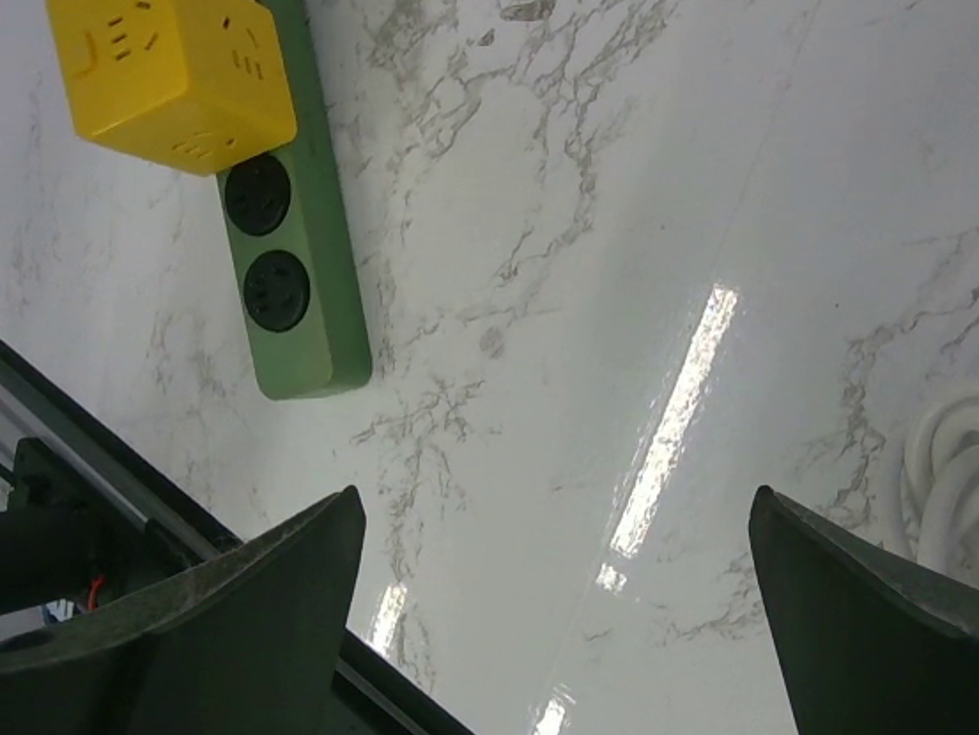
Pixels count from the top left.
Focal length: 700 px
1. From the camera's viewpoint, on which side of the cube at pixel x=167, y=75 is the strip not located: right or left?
left
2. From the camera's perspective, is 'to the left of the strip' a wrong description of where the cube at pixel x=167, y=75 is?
no
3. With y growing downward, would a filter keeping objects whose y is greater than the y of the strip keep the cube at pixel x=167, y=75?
no
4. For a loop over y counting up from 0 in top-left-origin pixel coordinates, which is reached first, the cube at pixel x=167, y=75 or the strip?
the cube
